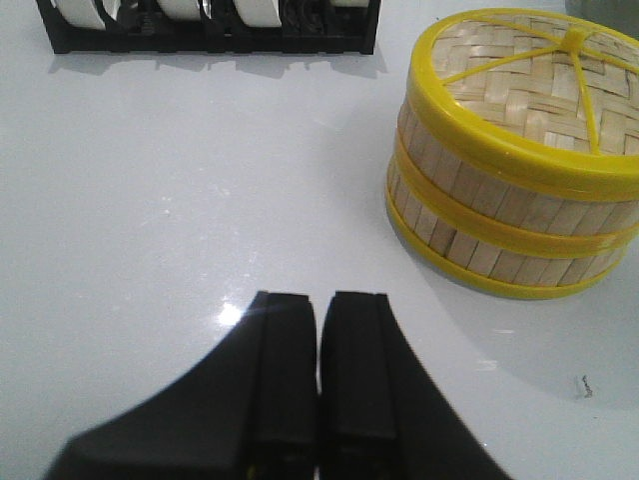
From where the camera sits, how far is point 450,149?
0.34 m

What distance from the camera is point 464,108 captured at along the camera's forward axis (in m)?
0.33

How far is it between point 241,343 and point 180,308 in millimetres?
299

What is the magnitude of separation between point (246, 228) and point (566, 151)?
0.833 ft

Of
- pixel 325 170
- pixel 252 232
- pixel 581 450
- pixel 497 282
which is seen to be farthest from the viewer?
pixel 325 170

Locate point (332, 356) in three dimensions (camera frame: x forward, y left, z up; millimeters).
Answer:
(87, -2, -24)

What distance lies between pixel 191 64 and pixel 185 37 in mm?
34

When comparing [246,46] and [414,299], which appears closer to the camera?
[414,299]

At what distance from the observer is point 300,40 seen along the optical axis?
0.62m

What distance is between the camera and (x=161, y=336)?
13.84 inches

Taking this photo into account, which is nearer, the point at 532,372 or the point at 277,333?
the point at 277,333

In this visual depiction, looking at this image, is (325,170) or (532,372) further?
(325,170)

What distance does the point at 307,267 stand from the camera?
1.320 feet

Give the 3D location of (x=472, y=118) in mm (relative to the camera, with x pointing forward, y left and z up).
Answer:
(325, -101, 65)

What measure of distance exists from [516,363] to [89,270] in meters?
0.33

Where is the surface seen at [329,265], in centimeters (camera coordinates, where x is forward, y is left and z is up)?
(40.5, -0.8, -4.0)

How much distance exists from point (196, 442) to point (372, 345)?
0.04 meters

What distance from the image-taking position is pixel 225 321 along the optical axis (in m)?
0.36

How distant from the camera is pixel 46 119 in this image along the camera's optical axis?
51.2 centimetres

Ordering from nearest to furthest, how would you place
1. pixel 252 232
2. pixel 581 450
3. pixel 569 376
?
pixel 581 450
pixel 569 376
pixel 252 232

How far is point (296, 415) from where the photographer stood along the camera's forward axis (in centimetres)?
7.4

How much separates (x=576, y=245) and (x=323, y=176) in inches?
9.02

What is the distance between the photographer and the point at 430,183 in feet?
1.22
